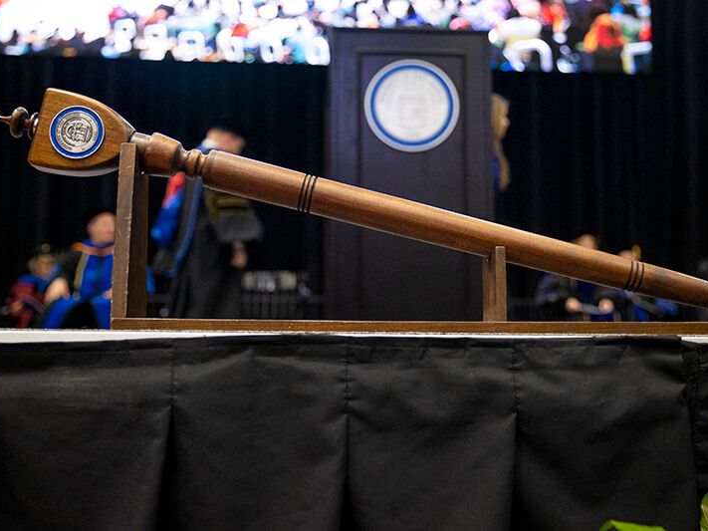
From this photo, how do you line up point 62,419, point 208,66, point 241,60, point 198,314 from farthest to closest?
point 208,66 > point 241,60 > point 198,314 > point 62,419

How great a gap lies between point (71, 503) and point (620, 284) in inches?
31.9

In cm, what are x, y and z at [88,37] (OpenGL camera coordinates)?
(-201, 173, -569)

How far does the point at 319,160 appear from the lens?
23.4 feet

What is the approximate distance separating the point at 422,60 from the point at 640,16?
3011 millimetres

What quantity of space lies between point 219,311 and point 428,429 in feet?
10.1

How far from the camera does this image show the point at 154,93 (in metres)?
6.96

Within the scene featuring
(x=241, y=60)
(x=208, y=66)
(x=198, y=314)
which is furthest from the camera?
(x=208, y=66)

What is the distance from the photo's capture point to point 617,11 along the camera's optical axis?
5.94 metres

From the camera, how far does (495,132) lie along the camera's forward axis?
4336mm

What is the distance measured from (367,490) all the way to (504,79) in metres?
7.07

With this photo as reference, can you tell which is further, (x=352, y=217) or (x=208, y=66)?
(x=208, y=66)

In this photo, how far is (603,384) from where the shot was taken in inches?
34.6

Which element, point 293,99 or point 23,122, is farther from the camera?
point 293,99

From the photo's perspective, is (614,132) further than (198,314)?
Yes

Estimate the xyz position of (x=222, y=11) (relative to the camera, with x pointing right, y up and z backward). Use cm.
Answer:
(-102, 198, -583)

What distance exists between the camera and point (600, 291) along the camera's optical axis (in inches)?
207

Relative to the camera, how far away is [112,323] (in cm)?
90

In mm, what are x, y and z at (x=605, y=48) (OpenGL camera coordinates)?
(2041, 1758, -6000)

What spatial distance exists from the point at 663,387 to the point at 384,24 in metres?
5.19

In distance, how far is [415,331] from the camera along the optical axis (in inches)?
36.0

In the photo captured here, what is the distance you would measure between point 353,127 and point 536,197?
4040mm

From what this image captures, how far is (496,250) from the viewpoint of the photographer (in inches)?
42.2
